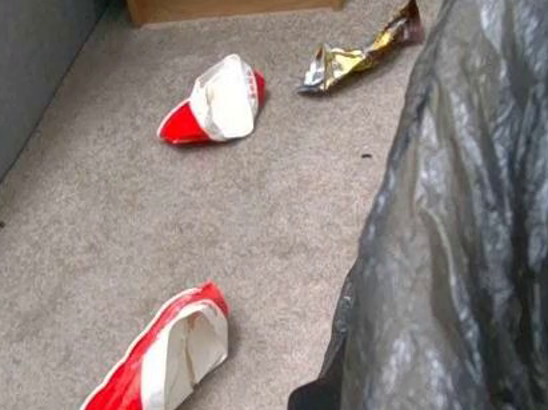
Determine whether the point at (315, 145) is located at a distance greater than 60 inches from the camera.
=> No.
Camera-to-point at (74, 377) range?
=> 25.3 inches.
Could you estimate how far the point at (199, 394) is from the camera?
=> 23.8 inches.
